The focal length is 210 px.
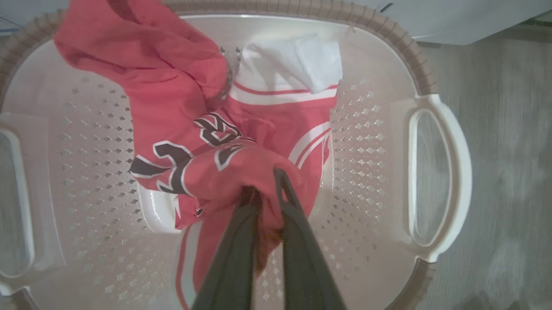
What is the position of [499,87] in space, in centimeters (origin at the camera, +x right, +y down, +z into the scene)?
(41.0, -13.9, 36.5)

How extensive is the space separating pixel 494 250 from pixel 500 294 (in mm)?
110

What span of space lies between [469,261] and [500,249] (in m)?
0.081

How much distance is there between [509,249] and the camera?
1.306ft

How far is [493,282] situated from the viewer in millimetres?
398

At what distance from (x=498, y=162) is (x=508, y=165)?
2.7cm

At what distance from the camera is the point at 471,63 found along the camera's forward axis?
1.154 feet

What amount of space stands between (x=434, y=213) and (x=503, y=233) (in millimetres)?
177

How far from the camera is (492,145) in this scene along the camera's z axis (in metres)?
0.371

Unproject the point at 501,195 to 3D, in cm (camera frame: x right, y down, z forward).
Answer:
(43.3, 6.2, 38.3)

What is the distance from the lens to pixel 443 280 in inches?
14.89

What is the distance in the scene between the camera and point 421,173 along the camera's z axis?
35.9cm

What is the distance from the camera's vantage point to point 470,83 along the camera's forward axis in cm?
35.4

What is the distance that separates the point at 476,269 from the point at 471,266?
1.7cm

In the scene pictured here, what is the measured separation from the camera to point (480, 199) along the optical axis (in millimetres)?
376

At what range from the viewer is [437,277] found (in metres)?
0.377

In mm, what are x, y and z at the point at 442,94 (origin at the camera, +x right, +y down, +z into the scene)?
(282, -117, 348)
